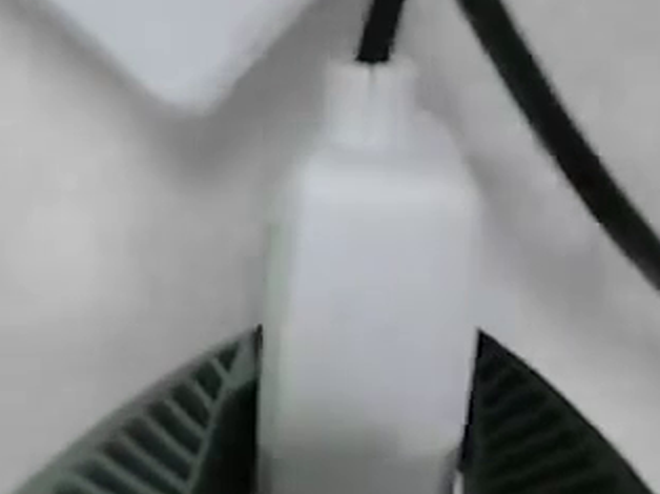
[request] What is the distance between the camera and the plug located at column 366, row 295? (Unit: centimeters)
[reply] 9.3 centimeters
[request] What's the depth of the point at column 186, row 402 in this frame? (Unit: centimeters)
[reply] 10.9 centimeters
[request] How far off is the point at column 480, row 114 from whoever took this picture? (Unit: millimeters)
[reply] 101 millimeters
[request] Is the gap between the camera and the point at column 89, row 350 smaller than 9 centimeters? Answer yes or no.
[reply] no
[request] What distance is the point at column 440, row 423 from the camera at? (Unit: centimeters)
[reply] 9.8 centimeters
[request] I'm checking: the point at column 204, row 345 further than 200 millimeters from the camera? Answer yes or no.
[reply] no
